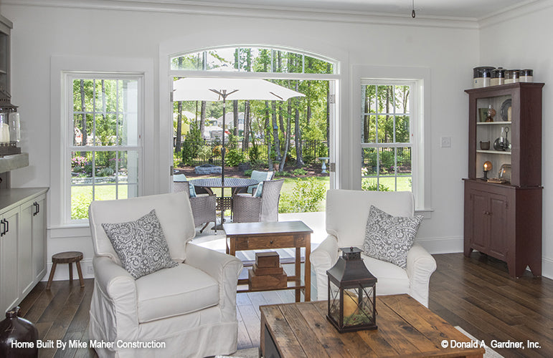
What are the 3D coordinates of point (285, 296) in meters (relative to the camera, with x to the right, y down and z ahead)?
(0.08, 1.01, 4.00)

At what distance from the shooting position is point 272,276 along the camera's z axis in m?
3.52

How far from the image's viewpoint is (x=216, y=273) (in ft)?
9.68

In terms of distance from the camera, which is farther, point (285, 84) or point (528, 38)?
point (285, 84)

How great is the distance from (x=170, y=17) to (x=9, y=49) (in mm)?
1545

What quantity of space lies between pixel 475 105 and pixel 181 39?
336cm

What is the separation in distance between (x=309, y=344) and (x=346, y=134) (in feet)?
11.0

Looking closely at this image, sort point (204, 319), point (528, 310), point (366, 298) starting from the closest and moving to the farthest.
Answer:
point (366, 298)
point (204, 319)
point (528, 310)

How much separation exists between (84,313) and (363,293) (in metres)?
2.43

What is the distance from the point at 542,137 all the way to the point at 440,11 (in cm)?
175

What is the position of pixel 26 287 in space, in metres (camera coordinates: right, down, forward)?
(-2.07, 0.90, 3.84)

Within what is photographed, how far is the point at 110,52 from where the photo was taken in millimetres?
4621

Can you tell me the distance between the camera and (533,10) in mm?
4758

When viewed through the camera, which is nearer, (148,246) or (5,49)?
(148,246)

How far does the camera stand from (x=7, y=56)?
4371 mm

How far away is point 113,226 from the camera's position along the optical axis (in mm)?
3039

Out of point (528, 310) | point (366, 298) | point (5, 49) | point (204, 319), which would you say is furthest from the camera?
point (5, 49)

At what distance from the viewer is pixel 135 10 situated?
4660 millimetres

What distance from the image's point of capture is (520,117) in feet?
15.1

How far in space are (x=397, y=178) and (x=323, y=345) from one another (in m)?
3.74

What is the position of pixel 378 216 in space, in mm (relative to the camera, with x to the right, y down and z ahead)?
(794, 294, 3613)

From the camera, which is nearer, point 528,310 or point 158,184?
point 528,310

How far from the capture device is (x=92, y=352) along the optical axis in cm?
297
